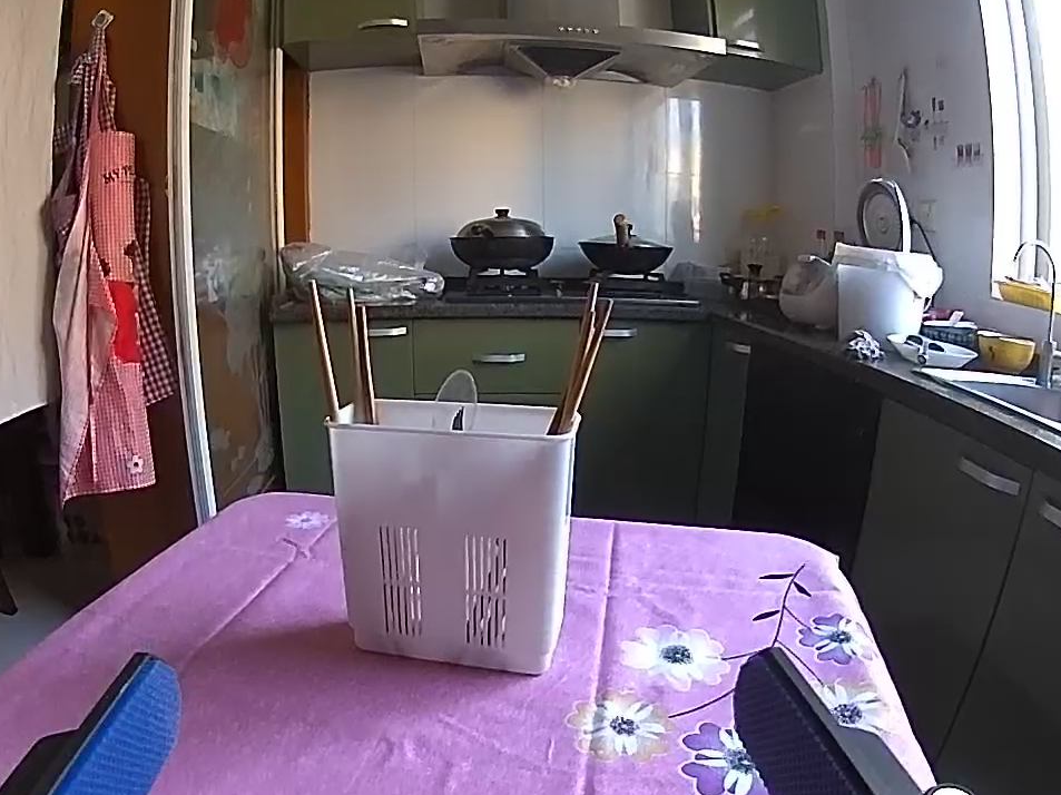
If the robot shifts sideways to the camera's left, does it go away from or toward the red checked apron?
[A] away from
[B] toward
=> B
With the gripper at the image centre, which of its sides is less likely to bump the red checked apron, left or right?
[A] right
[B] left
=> A
